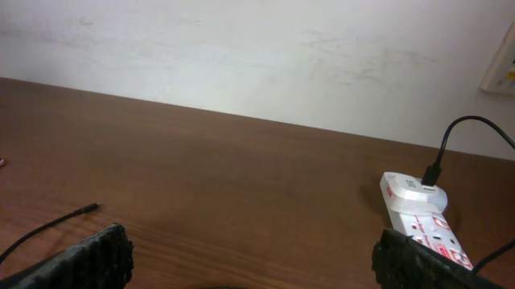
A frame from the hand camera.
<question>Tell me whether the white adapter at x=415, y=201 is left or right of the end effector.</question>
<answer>right</answer>
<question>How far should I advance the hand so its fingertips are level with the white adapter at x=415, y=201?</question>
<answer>196 mm</answer>
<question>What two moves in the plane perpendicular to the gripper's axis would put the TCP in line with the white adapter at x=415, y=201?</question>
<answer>right 200 mm, down 131 mm</answer>
